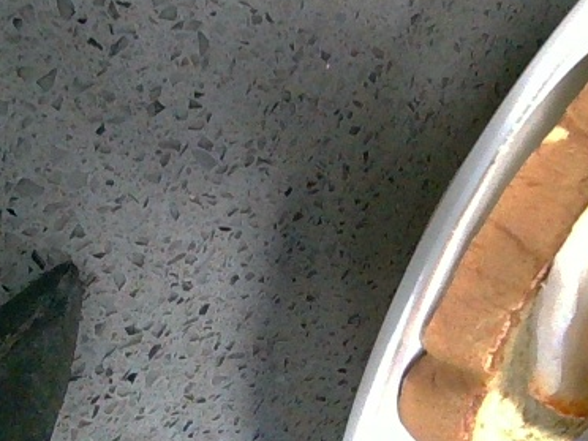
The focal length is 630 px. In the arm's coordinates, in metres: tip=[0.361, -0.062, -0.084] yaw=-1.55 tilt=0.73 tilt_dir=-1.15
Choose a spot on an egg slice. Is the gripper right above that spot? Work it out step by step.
Egg slice: at (574, 290)
Where the gripper would land: (253, 247)
Gap right in the image: about 0.063 m
Gap up in the image: about -0.013 m
Image right, in the arm's axes = (cos(yaw), sin(yaw)) = (cos(-1.55), sin(-1.55)) = (0.021, -1.000)
Image up, in the arm's axes = (-sin(yaw), cos(yaw)) = (1.000, 0.021)
Move = gap right * image right + gap up * image up = 0.063 * (0.021, -1.000) + (-0.013) * (1.000, 0.021) = (-0.012, -0.063) m
New position = tip + move = (0.361, -0.062) + (-0.012, -0.063) = (0.349, -0.125) m
Length of the move = sqrt((-0.012)^2 + (-0.063)^2) = 0.064 m
Lined up (within 0.02 m)? 0.064 >= 0.02, so no
